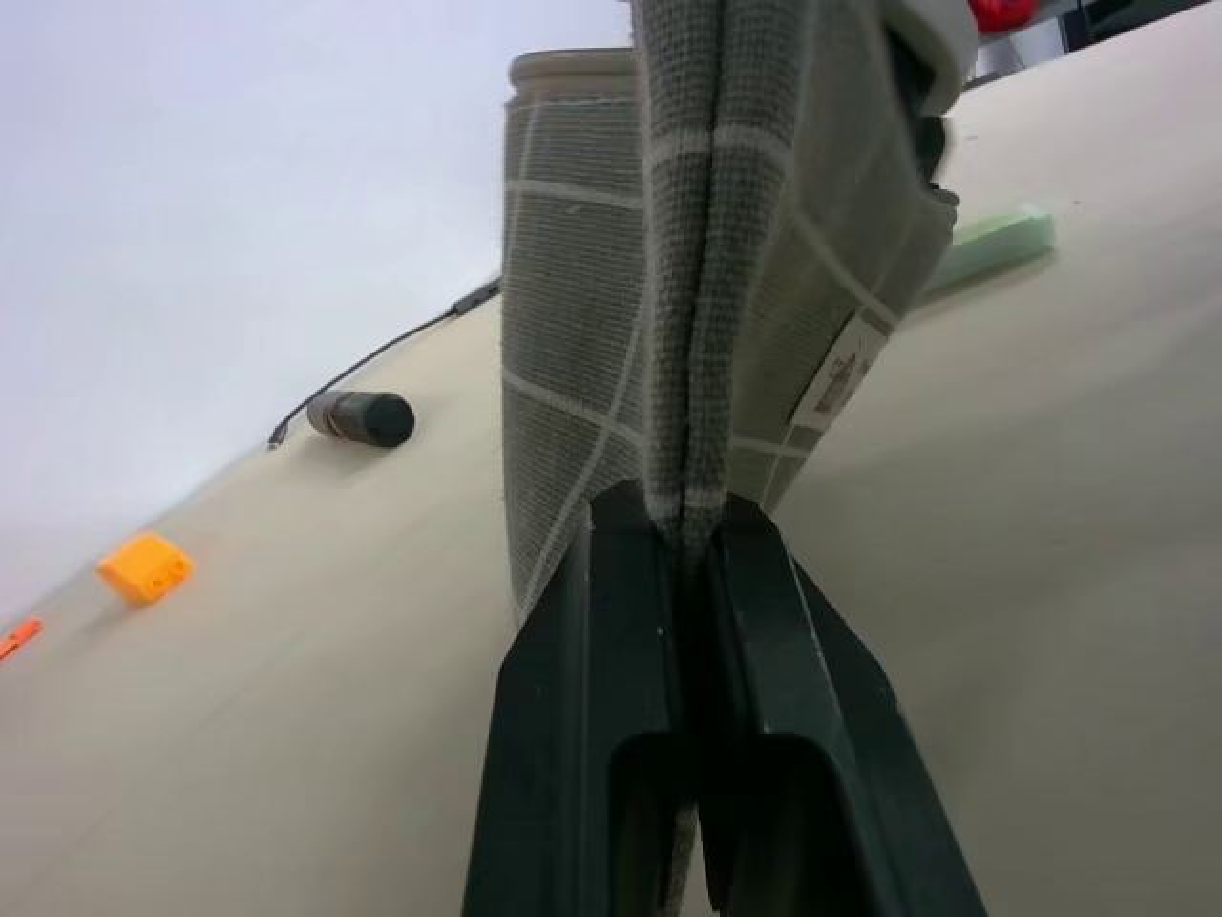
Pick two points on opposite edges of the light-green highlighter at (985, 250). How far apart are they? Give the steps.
Physical span ~ 2.2 cm
Endpoints: (975, 222), (995, 274)
Span in the image = sqrt((995 - 975)**2 + (274 - 222)**2) = 56 px
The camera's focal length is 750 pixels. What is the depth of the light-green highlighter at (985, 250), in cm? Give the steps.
Depth = focal length * physical span / span in the image = 750 * 2.2 / 56 = 29.5 cm
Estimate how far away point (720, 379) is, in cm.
7.2
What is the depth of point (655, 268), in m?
0.072
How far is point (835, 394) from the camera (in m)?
0.148
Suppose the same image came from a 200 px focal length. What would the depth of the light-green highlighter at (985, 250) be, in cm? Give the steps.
Depth = focal length * physical span / span in the image = 200 * 2.2 / 56 = 7.9 cm
